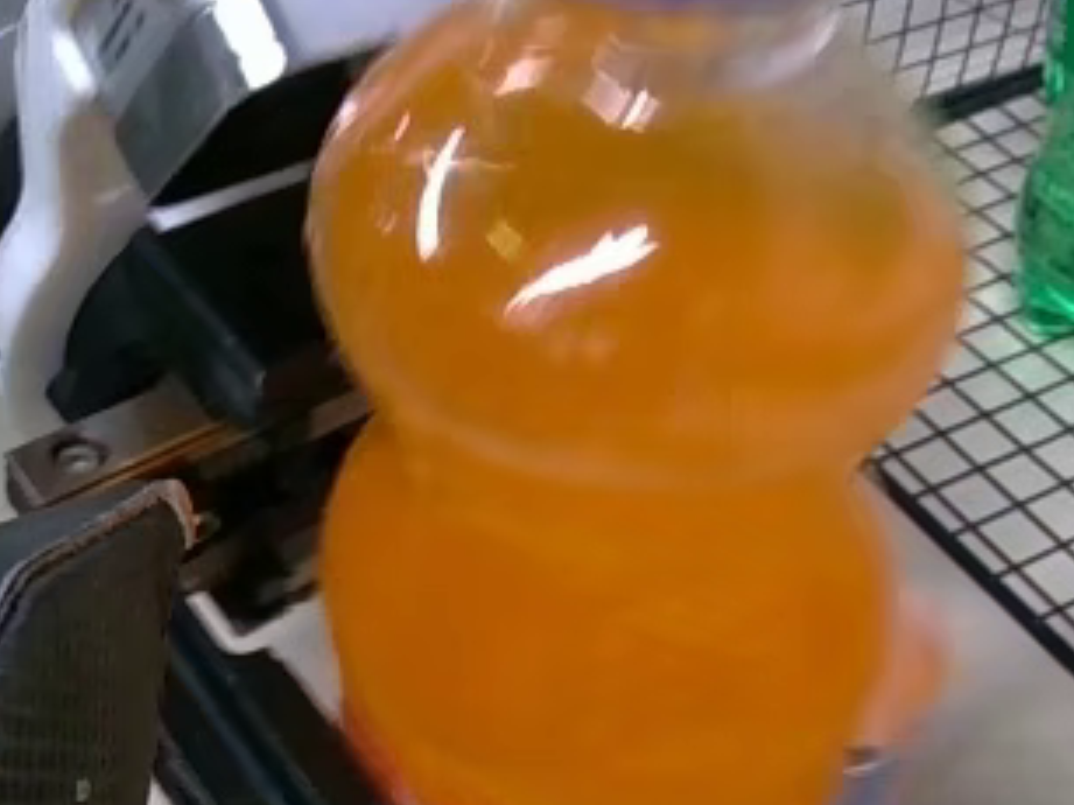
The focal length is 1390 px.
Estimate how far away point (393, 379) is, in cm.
10.0
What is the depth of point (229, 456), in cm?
14.3
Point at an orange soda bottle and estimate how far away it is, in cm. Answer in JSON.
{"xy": [638, 225], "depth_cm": 8.7}
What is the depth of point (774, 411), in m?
0.10
